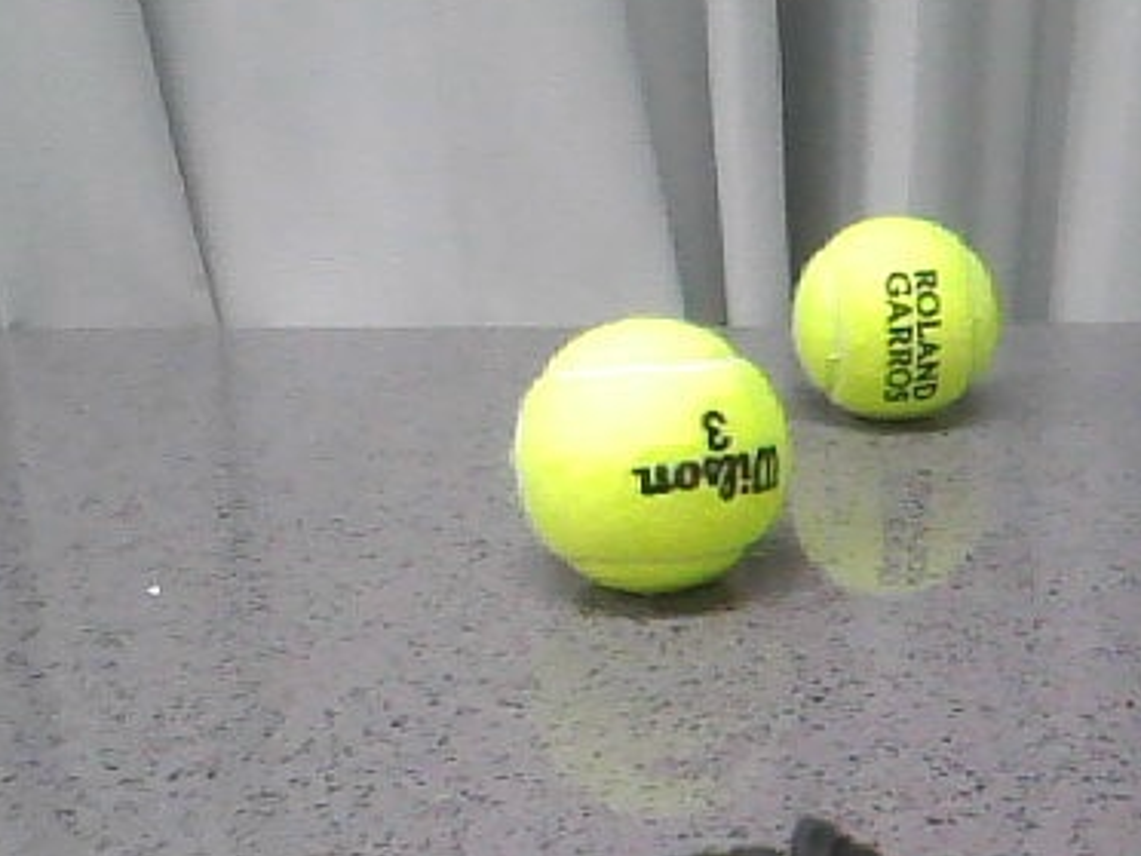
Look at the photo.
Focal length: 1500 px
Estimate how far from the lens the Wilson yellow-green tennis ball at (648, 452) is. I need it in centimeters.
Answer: 34.6cm
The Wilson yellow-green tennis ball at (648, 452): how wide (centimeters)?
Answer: 6.6cm
